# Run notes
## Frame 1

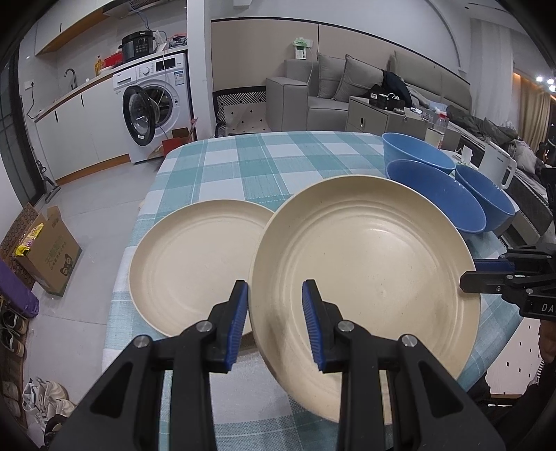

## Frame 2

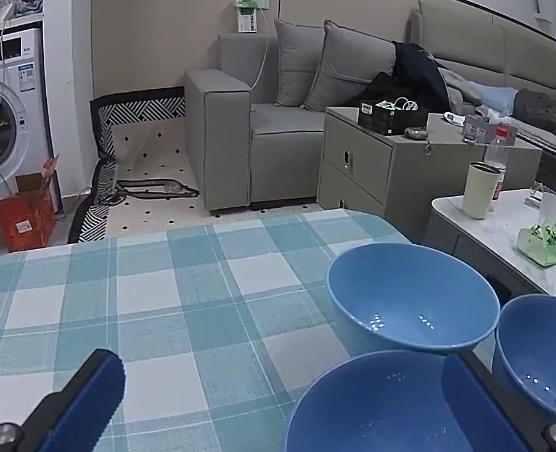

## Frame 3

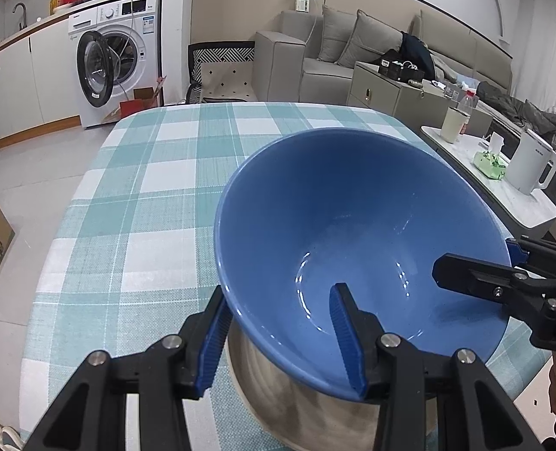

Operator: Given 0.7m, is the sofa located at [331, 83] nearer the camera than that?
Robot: no
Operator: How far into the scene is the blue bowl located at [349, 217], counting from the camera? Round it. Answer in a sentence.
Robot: The range from the camera to the blue bowl located at [349, 217] is 0.20m.
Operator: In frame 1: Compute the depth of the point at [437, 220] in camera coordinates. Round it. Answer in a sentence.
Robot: By my estimate, the point at [437, 220] is 0.16m from the camera.
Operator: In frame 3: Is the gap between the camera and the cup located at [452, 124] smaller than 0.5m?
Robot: no
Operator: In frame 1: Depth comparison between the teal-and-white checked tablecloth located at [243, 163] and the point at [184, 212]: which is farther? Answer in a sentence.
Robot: Measured from the camera, the farther of the teal-and-white checked tablecloth located at [243, 163] and the point at [184, 212] is the teal-and-white checked tablecloth located at [243, 163].
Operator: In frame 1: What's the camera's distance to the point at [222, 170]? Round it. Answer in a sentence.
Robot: The distance from the camera to the point at [222, 170] is 0.41m.
